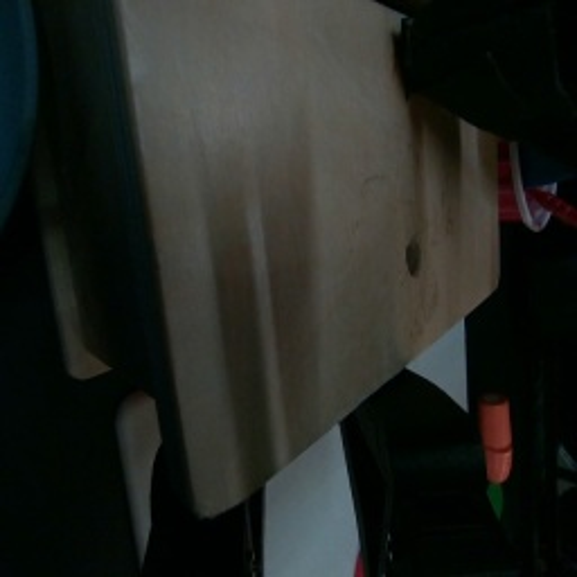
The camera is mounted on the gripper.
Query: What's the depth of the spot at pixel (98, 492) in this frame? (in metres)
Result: around 0.150 m
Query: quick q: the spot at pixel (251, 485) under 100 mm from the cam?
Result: yes
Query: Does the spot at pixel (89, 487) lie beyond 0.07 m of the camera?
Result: yes
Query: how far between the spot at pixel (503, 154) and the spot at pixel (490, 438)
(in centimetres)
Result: around 32.3 cm
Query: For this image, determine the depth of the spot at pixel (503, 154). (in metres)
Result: around 0.161 m
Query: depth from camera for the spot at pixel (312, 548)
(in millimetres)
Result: around 235 mm
